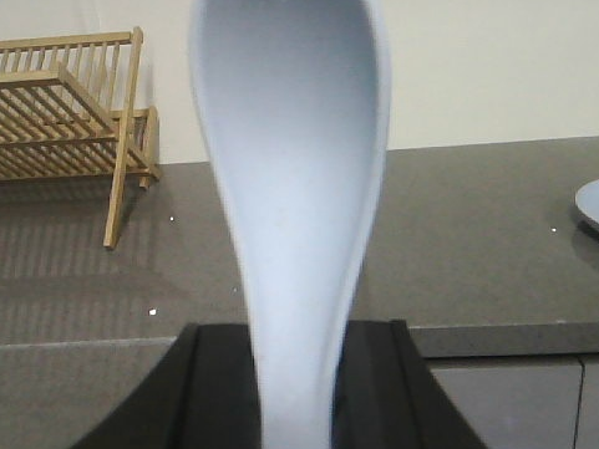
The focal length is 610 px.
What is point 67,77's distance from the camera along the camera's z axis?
0.793m

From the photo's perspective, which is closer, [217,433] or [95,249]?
[217,433]

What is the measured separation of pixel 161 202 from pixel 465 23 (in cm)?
63.0

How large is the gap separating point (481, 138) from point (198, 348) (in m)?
1.170

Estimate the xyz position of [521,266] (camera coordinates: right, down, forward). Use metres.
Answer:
(0.275, 0.053, 0.772)

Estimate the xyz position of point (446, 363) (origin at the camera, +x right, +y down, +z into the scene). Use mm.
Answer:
(165, 157, 700)

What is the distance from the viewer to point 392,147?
120.7cm

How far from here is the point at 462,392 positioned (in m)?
0.712

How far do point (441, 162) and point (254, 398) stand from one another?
1.073m

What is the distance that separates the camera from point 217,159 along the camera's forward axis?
0.405 feet

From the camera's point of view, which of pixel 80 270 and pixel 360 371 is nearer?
pixel 360 371

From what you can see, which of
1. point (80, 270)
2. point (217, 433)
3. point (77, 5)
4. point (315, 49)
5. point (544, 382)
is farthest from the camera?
point (77, 5)

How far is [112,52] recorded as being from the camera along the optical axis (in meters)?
1.155

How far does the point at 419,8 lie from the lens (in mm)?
1104

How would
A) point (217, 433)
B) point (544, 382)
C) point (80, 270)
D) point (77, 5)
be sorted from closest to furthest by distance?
1. point (217, 433)
2. point (544, 382)
3. point (80, 270)
4. point (77, 5)

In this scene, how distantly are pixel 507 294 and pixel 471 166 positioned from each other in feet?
1.385

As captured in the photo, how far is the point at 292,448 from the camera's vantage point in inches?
3.80

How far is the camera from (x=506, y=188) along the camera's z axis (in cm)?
99.4

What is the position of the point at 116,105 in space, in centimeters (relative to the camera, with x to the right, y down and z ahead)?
(-35.6, -23.2, 119.0)

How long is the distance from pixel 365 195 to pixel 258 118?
27 mm

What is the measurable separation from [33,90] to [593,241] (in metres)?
0.761

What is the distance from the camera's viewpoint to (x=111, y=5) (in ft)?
3.676

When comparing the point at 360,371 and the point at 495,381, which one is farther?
the point at 495,381
